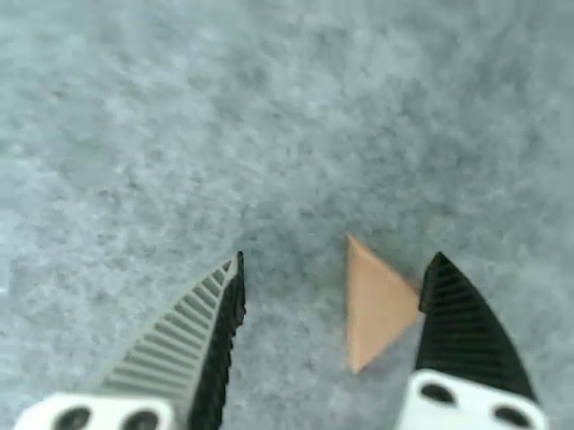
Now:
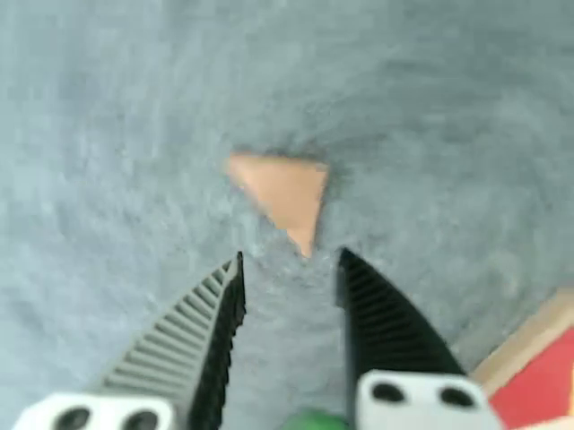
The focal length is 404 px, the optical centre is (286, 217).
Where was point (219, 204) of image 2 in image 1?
hidden
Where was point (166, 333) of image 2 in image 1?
on the gripper
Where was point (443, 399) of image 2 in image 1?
on the gripper
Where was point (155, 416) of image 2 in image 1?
on the gripper
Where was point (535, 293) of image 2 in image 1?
out of view
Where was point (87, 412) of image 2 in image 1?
on the gripper
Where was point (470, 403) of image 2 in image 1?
on the gripper
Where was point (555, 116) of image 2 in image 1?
out of view
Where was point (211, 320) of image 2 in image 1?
on the gripper
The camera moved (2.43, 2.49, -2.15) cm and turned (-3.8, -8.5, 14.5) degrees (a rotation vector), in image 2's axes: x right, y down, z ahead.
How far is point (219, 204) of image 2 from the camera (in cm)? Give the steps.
In image 1: hidden, so can't triangulate
Depth by eye ≈ 15.1 cm
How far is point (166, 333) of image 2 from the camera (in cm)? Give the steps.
In image 1: it moves with the camera, so can't triangulate
Depth by eye ≈ 9.2 cm
